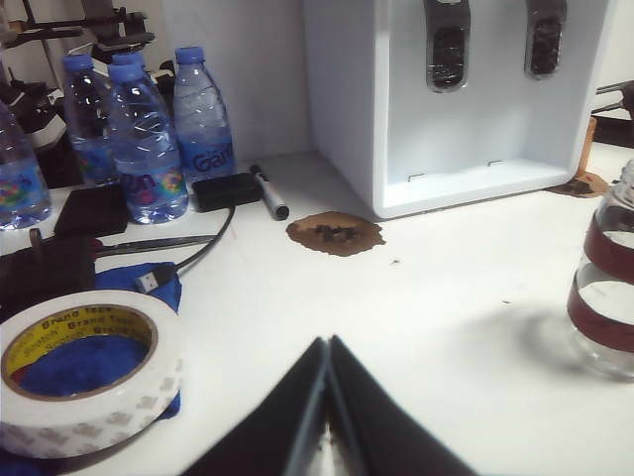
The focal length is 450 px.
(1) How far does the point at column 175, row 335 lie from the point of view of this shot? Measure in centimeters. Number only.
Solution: 29.7
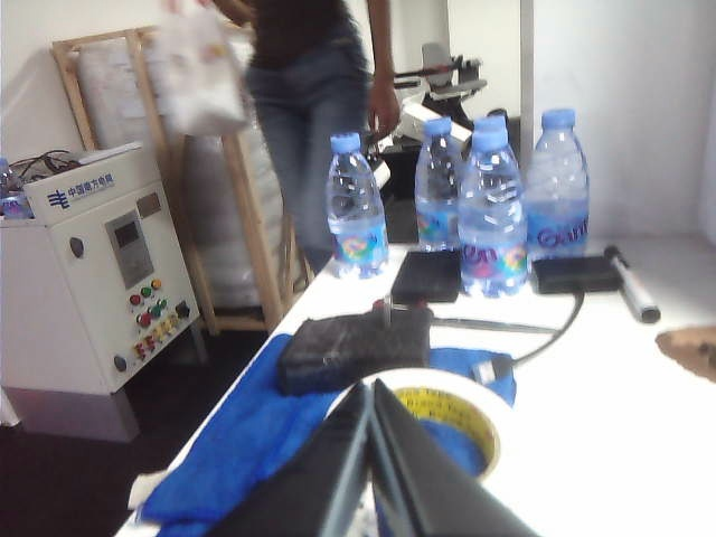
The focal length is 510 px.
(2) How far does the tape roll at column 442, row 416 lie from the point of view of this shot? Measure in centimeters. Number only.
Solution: 32.6
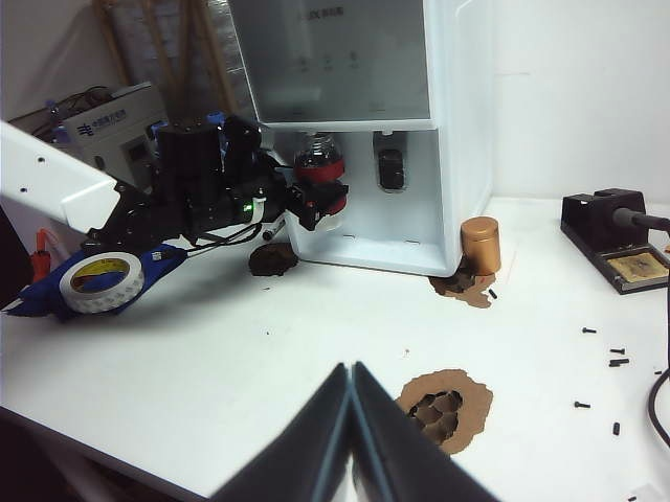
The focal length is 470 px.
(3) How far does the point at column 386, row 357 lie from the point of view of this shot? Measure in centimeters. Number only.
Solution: 53.2
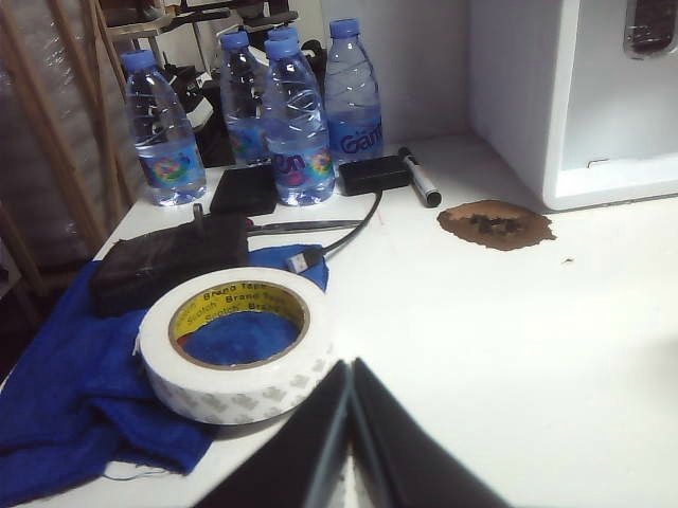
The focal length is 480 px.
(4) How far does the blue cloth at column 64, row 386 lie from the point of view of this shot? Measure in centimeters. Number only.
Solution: 30.8
